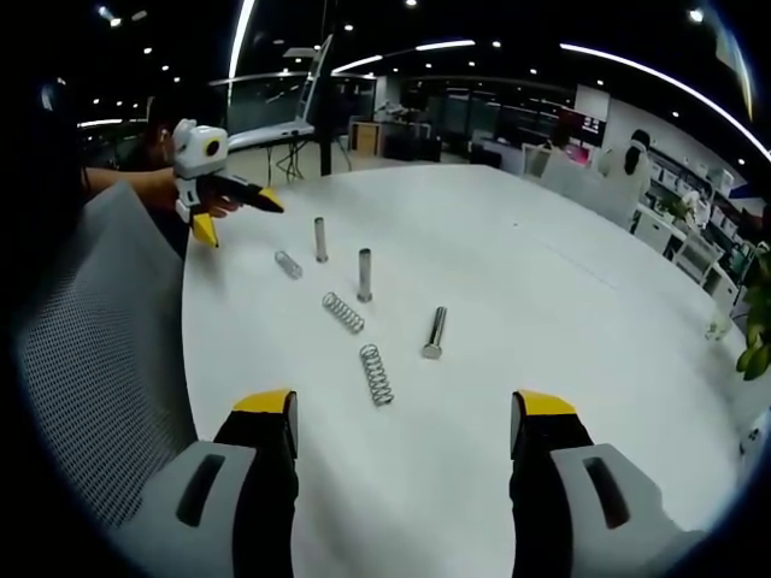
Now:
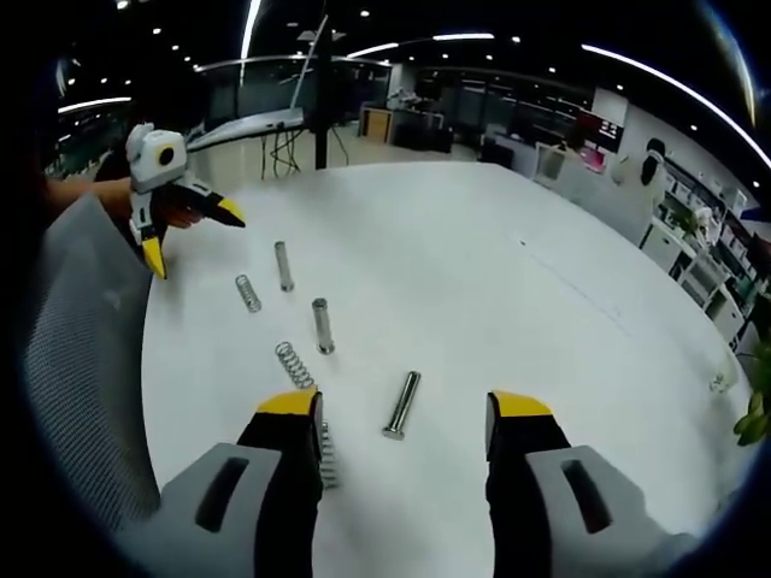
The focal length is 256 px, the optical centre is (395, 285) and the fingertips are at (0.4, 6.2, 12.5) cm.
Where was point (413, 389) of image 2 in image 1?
[443, 317]
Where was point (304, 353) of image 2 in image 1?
[348, 301]
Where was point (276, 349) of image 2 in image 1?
[322, 301]
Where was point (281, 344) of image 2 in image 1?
[327, 295]
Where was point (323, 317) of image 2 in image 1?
[366, 267]
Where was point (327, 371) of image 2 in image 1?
[368, 313]
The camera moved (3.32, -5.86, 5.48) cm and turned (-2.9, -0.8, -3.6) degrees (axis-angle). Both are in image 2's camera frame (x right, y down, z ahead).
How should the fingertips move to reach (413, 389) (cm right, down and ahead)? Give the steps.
In image 1: (443, 317)
Lens distortion: small
Corrected for the turn = (443, 317) rotated by (2.9, 0.8, 3.6) degrees = (445, 307)
Shift in y = 307 - 389 = -82 px
Pixels from centre = 307 - 285 = 22 px
Depth = (focal length * move down - pixels from centre * move ahead) / shift = (256 * (-5.86) - 22 * 5.48) / (-82) = (-1500.16 - 120.56) / (-82) = -1620.72 / (-82) = 19.8 cm
Right of the camera ≈ 1.5 cm
Down from the camera ≈ 8.5 cm
Offset = (right, down, depth) - fingertips = (1.5, 8.5, 19.8) - (0.4, 6.2, 12.5) = (1.1, 2.3, 7.3) cm
Between the fingers? no
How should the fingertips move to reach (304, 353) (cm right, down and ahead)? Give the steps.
In image 1: (348, 301)
Lens distortion: small
Corrected for the turn = (348, 301) rotated by (2.9, 0.8, 3.6) degrees = (351, 285)
Shift in y = 285 - 353 = -68 px
Pixels from centre = 285 - 285 = 0 px
Depth = (focal length * move down - pixels from centre * move ahead) / shift = (256 * (-5.86) - 0 * 5.48) / (-68) = (-1500.16 - 0) / (-68) = -1500.16 / (-68) = 22.1 cm
Right of the camera ≈ -8.4 cm
Down from the camera ≈ 6.3 cm
Offset = (right, down, depth) - fingertips = (-8.4, 6.3, 22.1) - (0.4, 6.2, 12.5) = (-8.8, 0.1, 9.6) cm
Between the fingers? no
